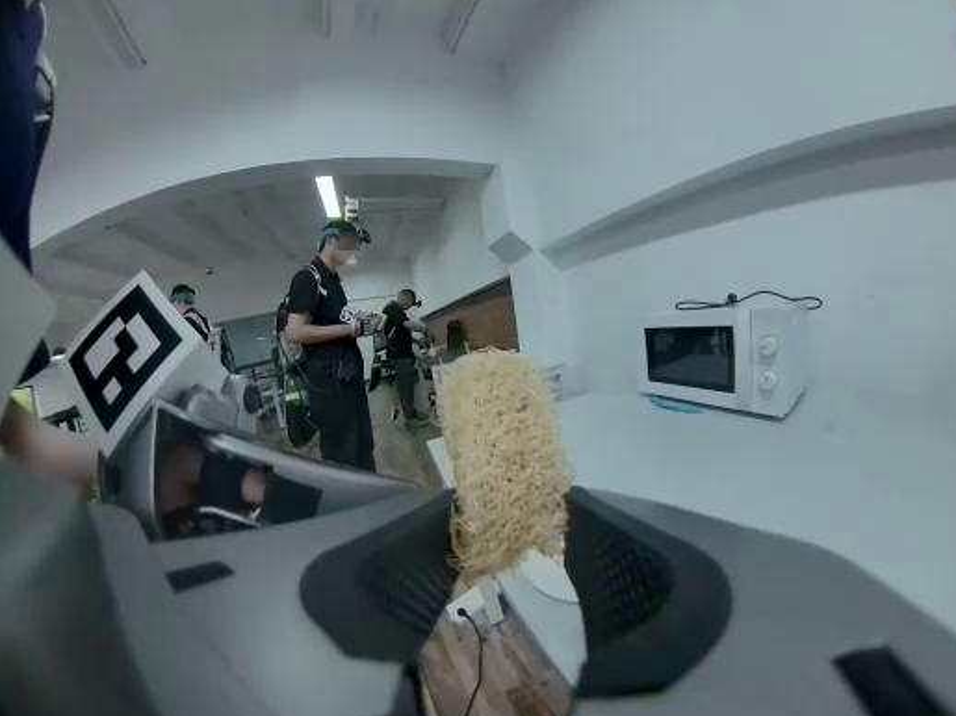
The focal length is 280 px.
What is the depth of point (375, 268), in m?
5.20
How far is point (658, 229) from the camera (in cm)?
112.3
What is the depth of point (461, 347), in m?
3.67
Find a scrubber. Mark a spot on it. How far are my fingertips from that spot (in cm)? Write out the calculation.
Where the fingertips would meet: pixel (491, 484), depth ≈ 10.7 cm
Scrubber: pixel (500, 455), depth ≈ 10.2 cm
Forward = object depth - fingertip depth = 10.2 - 10.7 = -0.5 cm
Right of the fingertips ≈ 0.4 cm
Down from the fingertips ≈ -1.4 cm
Distance = √(forward² + right² + down²) = √((-0.5)² + 0.4² + (-1.4)²) = 1.5 cm
